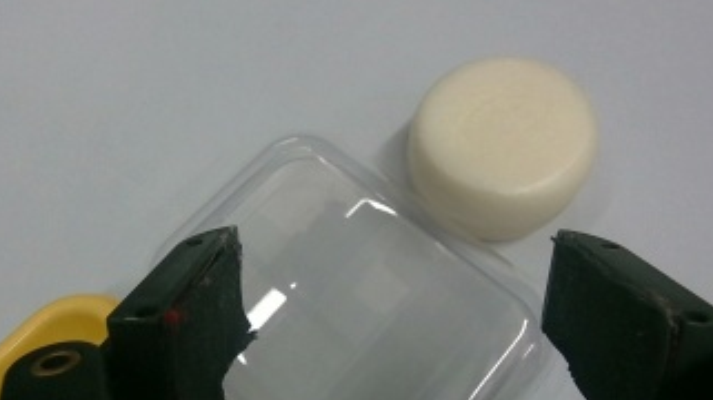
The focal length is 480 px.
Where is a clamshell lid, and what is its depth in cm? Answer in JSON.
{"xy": [369, 347], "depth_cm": 17.7}
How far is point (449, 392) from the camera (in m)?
0.17
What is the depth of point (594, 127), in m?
0.17
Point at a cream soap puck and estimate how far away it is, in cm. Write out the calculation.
Pixel: (503, 147)
Opposite edges: (459, 230), (541, 65)
Apparent size = sqrt((541 - 459)^2 + (230 - 65)^2) = 184 px
Real size ≈ 6.8 cm
Depth = focal length * real size / apparent size = 480 * 6.8 / 184 = 17.7 cm
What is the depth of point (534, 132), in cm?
16.5
